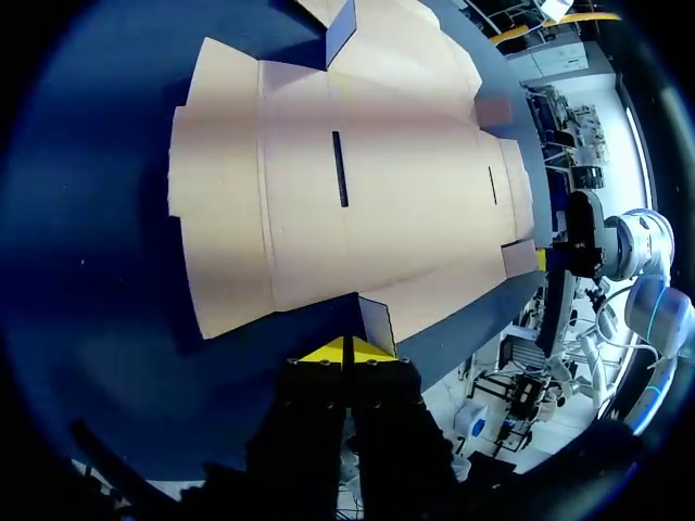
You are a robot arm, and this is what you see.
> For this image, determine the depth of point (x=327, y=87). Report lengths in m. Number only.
0.109
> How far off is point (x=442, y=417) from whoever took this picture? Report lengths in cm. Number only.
160.9
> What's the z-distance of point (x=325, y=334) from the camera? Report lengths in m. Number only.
0.118
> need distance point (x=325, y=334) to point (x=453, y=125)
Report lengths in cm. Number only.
20.4
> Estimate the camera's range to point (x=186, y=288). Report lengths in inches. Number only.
3.2
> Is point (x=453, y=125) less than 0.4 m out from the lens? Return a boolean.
True
